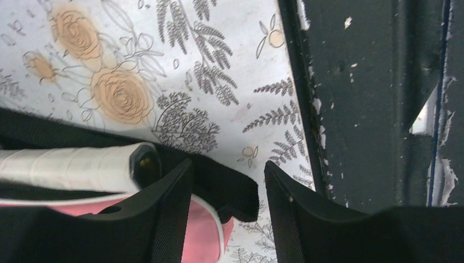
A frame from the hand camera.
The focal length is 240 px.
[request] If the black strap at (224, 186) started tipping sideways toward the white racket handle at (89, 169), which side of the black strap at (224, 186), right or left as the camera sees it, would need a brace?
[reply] left
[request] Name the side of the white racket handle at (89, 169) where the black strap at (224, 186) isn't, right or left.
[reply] left
